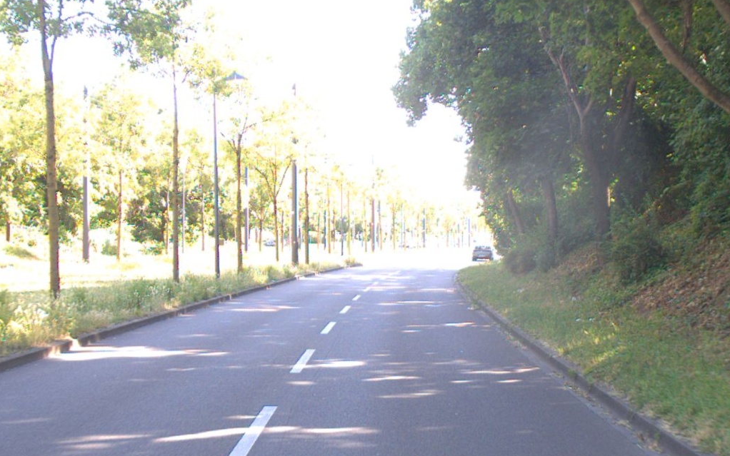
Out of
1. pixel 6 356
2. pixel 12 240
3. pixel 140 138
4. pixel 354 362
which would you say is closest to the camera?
pixel 6 356

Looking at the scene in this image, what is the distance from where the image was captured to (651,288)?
61.9ft

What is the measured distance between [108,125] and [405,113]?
27164 millimetres

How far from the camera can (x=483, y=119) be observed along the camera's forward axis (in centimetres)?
2510

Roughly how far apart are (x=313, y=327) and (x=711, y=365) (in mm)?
11152

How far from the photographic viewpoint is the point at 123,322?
20.0 metres

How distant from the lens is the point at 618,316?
17.9 metres

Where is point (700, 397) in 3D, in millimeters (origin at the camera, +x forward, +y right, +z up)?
(9222, 2705, -1303)

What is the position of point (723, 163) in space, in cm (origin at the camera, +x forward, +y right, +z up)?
(2141, 670, 116)

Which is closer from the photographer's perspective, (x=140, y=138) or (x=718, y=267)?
(x=718, y=267)

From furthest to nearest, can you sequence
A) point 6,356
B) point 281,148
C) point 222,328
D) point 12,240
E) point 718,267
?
1. point 12,240
2. point 281,148
3. point 222,328
4. point 718,267
5. point 6,356

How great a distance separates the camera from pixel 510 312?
22623 millimetres

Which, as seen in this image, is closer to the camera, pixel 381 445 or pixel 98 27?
pixel 381 445

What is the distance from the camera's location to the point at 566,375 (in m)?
13.9

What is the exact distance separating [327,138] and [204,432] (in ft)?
159

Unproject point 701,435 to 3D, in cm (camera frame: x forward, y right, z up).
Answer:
(847, 249, -147)

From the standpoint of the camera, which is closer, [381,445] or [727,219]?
[381,445]

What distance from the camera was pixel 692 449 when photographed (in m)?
8.34

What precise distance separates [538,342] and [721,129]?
6161 mm

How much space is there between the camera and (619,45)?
17876 millimetres

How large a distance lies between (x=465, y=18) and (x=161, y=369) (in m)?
15.4

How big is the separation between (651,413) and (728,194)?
10.6 meters

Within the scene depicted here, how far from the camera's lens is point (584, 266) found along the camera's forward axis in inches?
1100
